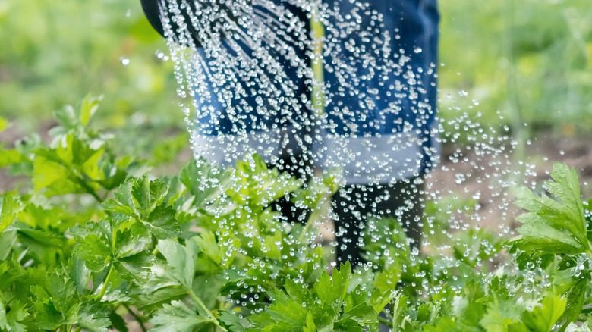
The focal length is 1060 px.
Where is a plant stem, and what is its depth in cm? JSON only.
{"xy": [106, 282], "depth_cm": 112.7}
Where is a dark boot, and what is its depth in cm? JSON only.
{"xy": [378, 207], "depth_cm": 145.2}
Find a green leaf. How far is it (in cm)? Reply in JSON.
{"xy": [553, 217], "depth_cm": 111.3}
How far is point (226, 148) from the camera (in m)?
1.43
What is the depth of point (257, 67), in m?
1.39
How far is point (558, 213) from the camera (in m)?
1.11
